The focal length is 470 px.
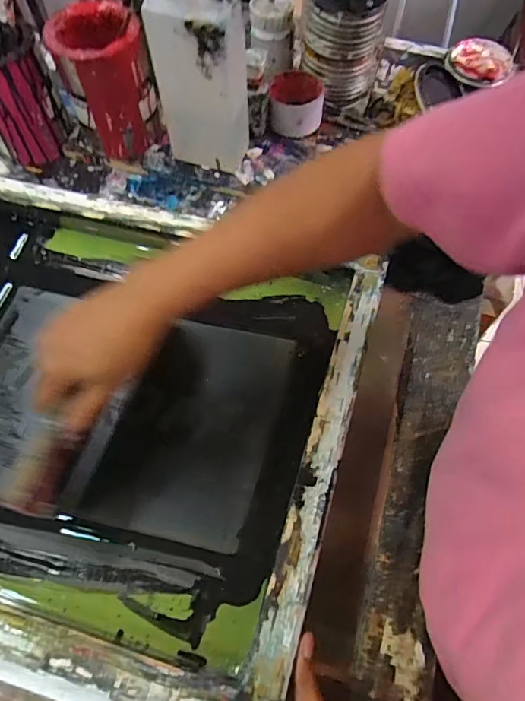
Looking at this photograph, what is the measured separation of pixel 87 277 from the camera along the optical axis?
582mm

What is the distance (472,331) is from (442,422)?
12.7 cm

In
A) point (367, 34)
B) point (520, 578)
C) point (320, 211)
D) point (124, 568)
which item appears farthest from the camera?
point (367, 34)

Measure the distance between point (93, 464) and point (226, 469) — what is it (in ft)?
0.416

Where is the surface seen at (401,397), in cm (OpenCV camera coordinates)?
(15.7, 5.3, 52.3)

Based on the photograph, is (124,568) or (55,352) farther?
(124,568)

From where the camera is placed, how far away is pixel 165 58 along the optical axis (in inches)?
20.68

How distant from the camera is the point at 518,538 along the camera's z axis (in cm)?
26.3

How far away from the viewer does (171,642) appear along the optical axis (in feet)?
1.306

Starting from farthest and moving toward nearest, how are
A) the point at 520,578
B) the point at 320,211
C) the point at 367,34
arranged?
the point at 367,34
the point at 320,211
the point at 520,578

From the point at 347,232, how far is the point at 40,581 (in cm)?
40.4

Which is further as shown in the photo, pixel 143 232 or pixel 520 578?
pixel 143 232

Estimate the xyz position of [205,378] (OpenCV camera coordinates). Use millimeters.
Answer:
(-61, 30, 508)

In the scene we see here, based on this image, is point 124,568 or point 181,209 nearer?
point 124,568

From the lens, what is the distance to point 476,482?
1.038 ft

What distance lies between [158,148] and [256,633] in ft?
1.967

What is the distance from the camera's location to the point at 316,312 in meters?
0.543

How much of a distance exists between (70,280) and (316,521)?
1.327 ft

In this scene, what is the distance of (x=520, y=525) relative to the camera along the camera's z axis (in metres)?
0.263

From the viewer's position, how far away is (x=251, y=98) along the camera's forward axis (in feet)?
2.011

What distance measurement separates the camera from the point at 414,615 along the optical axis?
0.427m

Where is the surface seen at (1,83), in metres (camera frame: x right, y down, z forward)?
(-0.309, -0.317, 0.571)

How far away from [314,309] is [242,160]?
0.249 m
